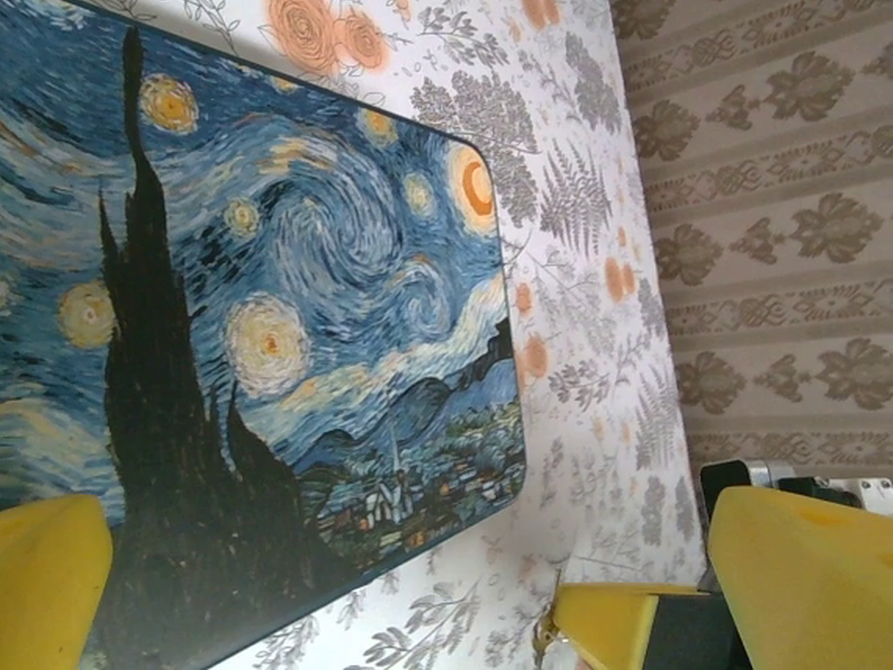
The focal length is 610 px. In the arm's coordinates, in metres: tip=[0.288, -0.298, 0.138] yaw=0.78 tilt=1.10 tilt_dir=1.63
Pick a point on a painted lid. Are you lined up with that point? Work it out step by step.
Painted lid: pixel (252, 295)
Where the gripper would land if lowered vertically: (224, 509)
Error right in the picture ≈ 0.003 m
Error up in the picture ≈ 0.045 m
Picture right, in the arm's axes = (cos(yaw), sin(yaw)) = (cos(0.78), sin(0.78)) = (0.711, 0.703)
Picture up, in the arm's axes = (-sin(yaw), cos(yaw)) = (-0.703, 0.711)
Move = error right * picture right + error up * picture up = 0.003 * (0.711, 0.703) + 0.045 * (-0.703, 0.711) = (-0.030, 0.034) m
New position = tip + move = (0.288, -0.298) + (-0.030, 0.034) = (0.258, -0.264) m
Distance to move = sqrt((-0.030)^2 + 0.034^2) = 0.045 m
Lined up (within 0.02 m)? 0.045 >= 0.02, so no
